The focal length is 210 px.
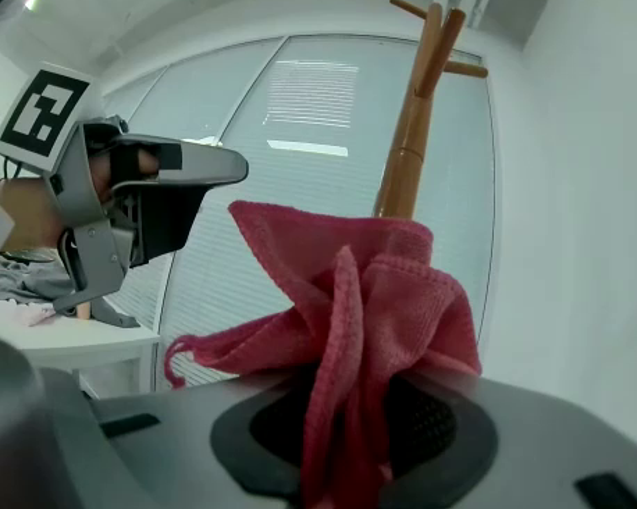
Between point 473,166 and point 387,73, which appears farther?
point 387,73

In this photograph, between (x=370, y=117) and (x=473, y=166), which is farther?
(x=370, y=117)

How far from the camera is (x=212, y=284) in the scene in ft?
2.16

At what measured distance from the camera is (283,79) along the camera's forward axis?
2.627 feet

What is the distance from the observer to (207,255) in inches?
26.89

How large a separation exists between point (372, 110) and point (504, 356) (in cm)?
93.4

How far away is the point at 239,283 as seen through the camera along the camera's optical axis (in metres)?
0.64

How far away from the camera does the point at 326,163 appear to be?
26.21 inches

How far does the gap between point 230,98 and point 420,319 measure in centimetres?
115.6

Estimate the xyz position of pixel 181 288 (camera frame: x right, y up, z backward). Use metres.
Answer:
(-0.478, -0.115, -0.684)

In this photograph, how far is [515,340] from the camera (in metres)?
0.41

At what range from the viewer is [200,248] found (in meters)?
0.69

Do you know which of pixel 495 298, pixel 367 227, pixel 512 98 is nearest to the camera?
pixel 367 227

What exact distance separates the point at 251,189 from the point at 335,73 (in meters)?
0.64

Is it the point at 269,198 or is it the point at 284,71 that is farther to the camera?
the point at 284,71

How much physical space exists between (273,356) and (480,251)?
0.64 meters

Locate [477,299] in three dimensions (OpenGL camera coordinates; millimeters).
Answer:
(437, -129, -472)

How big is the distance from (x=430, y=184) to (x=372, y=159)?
0.682 ft

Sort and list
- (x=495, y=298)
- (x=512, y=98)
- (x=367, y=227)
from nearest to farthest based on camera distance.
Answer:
(x=367, y=227) → (x=495, y=298) → (x=512, y=98)

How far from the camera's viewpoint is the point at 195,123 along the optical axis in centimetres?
84.3

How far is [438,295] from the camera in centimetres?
8.7

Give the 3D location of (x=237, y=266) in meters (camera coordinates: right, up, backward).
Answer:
(-0.254, -0.036, -0.650)

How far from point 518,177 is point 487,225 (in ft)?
0.78
